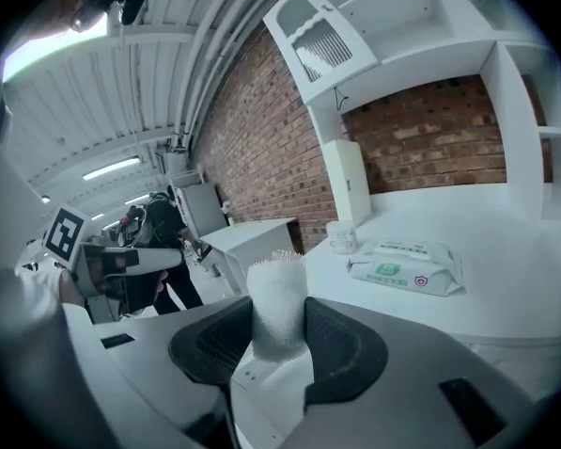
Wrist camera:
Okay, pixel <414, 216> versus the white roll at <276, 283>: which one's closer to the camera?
The white roll at <276, 283>
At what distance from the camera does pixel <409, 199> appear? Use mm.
481 mm
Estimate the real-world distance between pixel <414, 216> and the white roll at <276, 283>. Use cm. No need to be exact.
60 cm
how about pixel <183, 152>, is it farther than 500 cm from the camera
No
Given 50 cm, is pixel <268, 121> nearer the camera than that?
No
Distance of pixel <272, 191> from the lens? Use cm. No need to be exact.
125 cm
